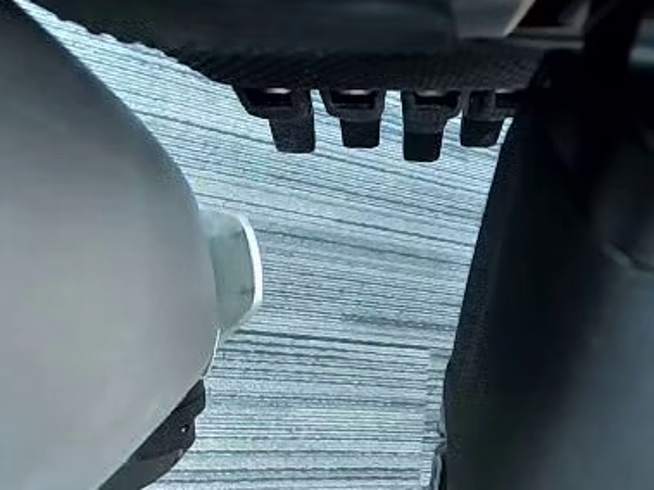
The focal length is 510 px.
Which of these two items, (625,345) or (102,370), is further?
(102,370)

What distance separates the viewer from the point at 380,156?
0.55 metres

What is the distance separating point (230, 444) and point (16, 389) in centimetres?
44.2

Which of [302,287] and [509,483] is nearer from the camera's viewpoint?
[509,483]

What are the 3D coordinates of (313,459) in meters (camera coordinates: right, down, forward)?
(-0.011, 0.202, 0.496)

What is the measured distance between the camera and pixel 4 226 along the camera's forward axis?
2.60 inches

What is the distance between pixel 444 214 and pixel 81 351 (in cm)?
51.6

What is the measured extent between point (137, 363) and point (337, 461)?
45.4 centimetres

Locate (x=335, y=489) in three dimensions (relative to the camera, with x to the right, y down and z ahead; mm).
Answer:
(10, 231, 499)

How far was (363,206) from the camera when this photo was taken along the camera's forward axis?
538mm

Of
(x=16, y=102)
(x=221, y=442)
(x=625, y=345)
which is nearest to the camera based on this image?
(x=625, y=345)

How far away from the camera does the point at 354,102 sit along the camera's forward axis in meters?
0.11

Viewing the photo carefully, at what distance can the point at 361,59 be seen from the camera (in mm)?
65

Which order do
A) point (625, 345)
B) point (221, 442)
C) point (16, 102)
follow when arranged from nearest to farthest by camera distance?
point (625, 345) < point (16, 102) < point (221, 442)

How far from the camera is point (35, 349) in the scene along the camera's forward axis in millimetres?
71

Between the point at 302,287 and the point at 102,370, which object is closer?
the point at 102,370

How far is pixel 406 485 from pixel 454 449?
1.648 feet

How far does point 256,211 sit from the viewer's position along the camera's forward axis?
507 mm

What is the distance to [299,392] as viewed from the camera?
49.9 cm

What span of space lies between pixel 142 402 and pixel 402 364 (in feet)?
1.51

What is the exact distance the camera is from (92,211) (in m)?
0.08

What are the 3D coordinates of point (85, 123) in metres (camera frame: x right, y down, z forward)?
(-0.034, -0.017, 0.080)

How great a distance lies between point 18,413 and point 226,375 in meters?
0.43
